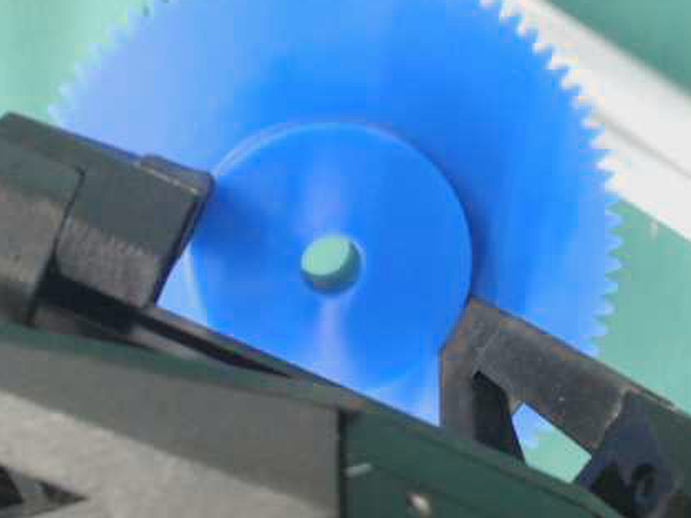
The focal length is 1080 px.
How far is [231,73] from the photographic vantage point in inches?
6.83

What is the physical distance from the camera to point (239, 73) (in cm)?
17.4

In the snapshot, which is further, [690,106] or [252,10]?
[690,106]

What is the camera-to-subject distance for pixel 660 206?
0.283 metres

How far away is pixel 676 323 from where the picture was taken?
291 mm

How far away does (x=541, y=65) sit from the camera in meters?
0.178

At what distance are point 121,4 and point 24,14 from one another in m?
0.030

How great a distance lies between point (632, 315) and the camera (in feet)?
0.959

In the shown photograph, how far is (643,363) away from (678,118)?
0.068 m

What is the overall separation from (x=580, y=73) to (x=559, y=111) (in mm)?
98

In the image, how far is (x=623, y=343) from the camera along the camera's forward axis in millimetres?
294

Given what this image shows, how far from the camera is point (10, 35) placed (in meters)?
0.311

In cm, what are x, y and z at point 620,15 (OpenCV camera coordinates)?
(7.1, -6.2, 28.2)

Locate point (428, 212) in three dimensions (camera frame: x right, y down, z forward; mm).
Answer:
(13, -7, 174)

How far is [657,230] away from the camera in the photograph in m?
0.287

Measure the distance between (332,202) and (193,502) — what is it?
85 millimetres

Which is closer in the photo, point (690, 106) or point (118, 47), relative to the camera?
point (118, 47)

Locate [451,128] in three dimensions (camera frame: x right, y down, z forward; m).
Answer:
(0.017, -0.021, 0.178)

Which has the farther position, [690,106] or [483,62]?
[690,106]
